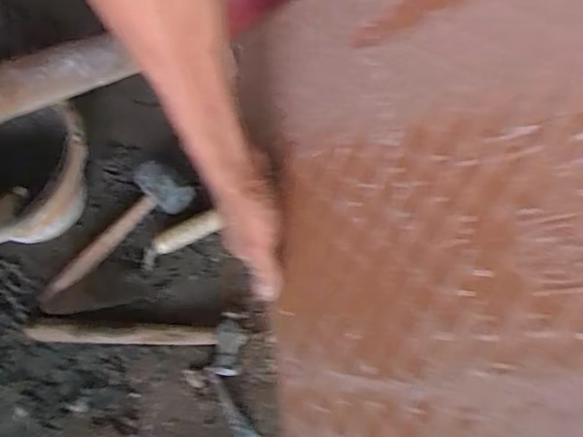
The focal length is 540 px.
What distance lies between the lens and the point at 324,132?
0.43 metres

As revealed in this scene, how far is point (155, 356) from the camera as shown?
0.82 meters

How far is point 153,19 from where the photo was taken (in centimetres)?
29.9

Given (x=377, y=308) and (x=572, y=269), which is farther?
(x=377, y=308)

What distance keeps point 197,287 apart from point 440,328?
0.55m

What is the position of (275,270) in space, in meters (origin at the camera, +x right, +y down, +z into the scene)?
(-0.013, 0.043, 0.445)

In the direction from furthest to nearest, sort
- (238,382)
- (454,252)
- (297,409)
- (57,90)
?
(238,382) > (57,90) > (297,409) > (454,252)

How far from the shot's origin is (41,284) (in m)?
0.87

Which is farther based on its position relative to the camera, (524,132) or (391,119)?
(391,119)

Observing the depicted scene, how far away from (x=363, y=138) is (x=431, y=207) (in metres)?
0.08

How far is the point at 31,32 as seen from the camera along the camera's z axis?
1.16m

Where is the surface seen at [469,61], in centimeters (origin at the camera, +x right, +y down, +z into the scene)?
(11.4, -10.1, 35.2)

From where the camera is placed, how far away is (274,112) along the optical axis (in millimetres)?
475

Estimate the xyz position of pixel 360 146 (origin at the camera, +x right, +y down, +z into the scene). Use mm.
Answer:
(52, -55, 410)

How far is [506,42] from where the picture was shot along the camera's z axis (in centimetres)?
33.4

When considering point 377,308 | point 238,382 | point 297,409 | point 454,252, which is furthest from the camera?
point 238,382

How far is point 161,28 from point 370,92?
168mm

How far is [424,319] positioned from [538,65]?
6.92 inches

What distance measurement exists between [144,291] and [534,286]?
63.4 cm

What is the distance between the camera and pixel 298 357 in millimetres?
446

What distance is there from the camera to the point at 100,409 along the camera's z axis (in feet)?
2.58

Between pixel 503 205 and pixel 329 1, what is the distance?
0.707 feet
